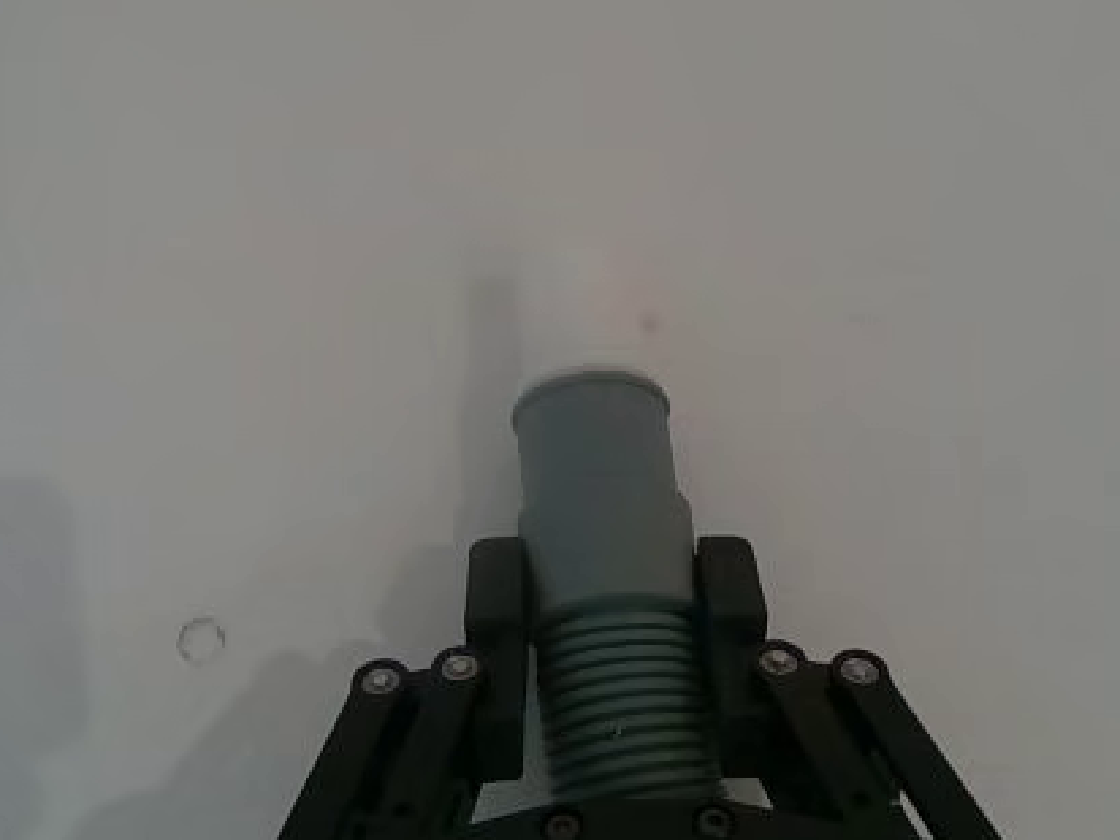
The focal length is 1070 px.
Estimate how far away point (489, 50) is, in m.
0.226
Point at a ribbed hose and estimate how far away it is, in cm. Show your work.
Position in the image: (614, 711)
Edges: (534, 597), (693, 578)
Span in the image = √((693 − 534)² + (597 − 578)²) = 160 px
Actual span ≈ 2.3 cm
Depth = focal length × actual span / span in the image = 1070 × 2.3 / 160 = 15.4 cm
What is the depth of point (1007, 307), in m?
0.208
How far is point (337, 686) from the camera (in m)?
0.170
